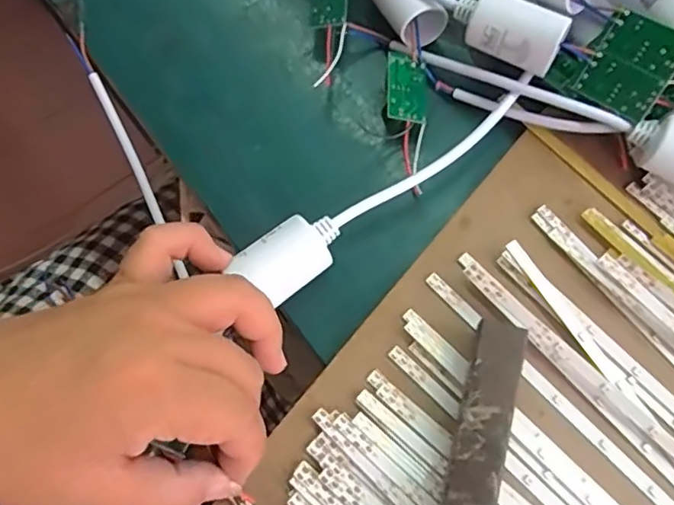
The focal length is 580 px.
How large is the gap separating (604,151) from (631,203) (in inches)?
1.19

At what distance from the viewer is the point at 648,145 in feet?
0.858

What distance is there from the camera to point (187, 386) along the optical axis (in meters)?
0.200

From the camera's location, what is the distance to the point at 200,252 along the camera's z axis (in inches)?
9.68

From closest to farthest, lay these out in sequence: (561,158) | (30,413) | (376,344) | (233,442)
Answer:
(30,413)
(233,442)
(376,344)
(561,158)

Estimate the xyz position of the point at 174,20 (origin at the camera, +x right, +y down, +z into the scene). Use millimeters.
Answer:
(-94, -134, 335)

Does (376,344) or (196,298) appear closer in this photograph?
(196,298)

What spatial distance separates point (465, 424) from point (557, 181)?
132mm

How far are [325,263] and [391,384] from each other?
0.202 ft

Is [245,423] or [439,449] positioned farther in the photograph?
[439,449]

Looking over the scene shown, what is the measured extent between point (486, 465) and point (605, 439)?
60 mm

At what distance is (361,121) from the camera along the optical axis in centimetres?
30.4

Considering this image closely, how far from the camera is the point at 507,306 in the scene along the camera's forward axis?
251 millimetres

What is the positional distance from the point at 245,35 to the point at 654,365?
26.8 centimetres

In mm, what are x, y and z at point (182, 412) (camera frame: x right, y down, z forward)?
(-52, 54, 197)

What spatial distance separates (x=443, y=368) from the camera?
255mm

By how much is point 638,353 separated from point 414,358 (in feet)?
0.328

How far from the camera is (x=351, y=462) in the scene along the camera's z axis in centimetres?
24.4

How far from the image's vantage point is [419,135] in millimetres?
294

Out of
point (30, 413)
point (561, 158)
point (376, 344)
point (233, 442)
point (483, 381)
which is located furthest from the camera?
point (561, 158)

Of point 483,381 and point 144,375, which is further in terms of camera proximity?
point 483,381

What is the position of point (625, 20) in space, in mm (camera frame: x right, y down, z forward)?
(132, -106, 259)

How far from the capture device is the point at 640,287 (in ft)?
0.827
